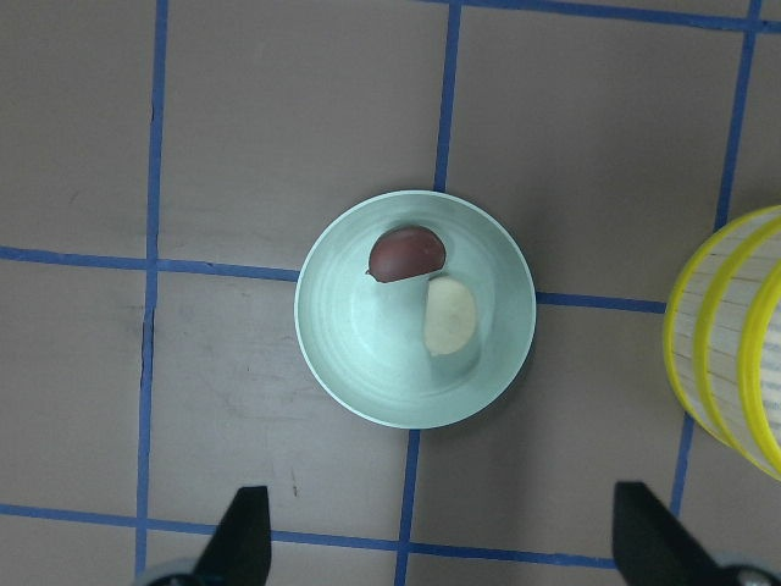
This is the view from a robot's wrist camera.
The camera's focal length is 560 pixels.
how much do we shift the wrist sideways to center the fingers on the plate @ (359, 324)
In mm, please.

43 mm to the left

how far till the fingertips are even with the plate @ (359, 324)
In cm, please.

33.4 cm

